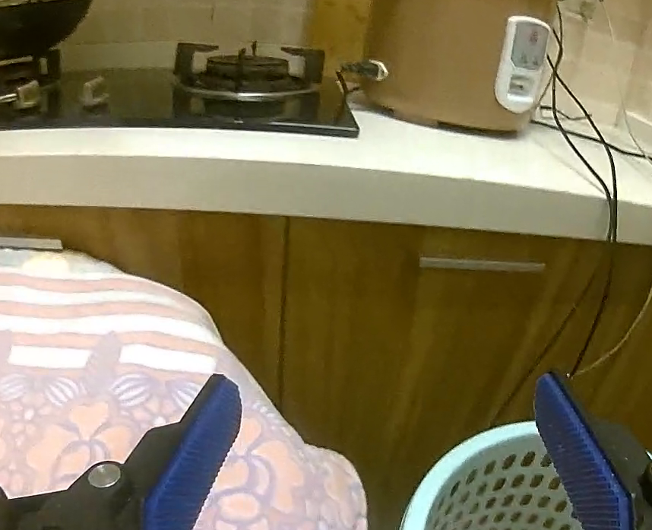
The z-distance from the camera to the rice cooker near (457, 35) is 48.9 cm.
The pink floral cloth near (8, 401) has a depth from the camera of 26.1 cm.
Point (97, 122) lies at roughly 43.6 cm from the camera.
The light blue perforated basket near (451, 476) appears at a camera distance of 31.7 cm.
